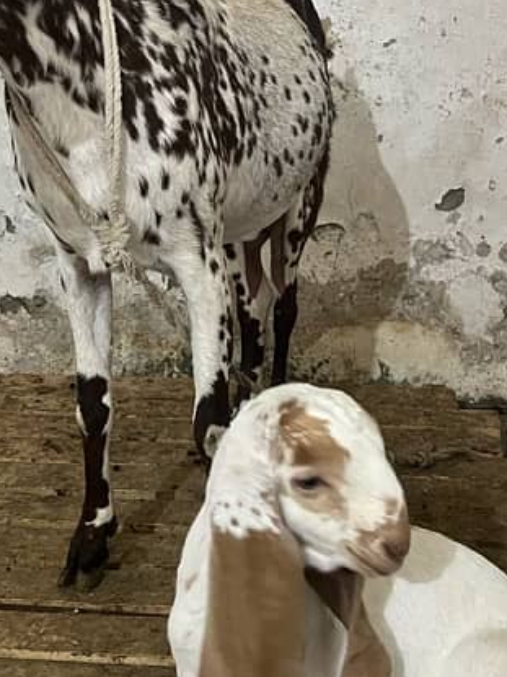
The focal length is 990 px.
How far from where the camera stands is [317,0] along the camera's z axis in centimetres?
289

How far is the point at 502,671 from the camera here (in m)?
1.03

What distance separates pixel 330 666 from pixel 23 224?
2.31 metres

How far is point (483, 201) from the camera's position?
3.02m

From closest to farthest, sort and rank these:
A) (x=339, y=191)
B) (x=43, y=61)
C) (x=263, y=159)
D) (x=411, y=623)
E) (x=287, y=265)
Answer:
1. (x=411, y=623)
2. (x=43, y=61)
3. (x=263, y=159)
4. (x=287, y=265)
5. (x=339, y=191)

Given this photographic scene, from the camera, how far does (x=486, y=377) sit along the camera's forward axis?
318 cm

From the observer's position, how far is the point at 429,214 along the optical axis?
305 centimetres

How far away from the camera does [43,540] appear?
195cm

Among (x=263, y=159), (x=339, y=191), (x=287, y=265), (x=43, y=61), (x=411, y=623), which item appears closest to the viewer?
(x=411, y=623)

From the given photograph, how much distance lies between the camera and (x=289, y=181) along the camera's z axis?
2.13m

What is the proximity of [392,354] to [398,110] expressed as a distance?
0.77 m

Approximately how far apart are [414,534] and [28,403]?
1.74 metres

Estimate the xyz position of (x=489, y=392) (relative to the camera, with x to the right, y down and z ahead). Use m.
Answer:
(0.77, 0.17, 3.19)

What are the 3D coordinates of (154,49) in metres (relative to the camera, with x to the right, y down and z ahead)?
(-0.16, -0.46, 1.61)

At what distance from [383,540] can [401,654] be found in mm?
232

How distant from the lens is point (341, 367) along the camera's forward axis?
3.20m

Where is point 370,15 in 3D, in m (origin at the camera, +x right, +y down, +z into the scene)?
(0.34, -0.94, 2.89)

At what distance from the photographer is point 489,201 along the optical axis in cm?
302

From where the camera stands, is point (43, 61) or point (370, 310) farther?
point (370, 310)

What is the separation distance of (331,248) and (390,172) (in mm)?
294

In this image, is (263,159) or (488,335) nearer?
(263,159)

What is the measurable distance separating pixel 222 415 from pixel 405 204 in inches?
60.3
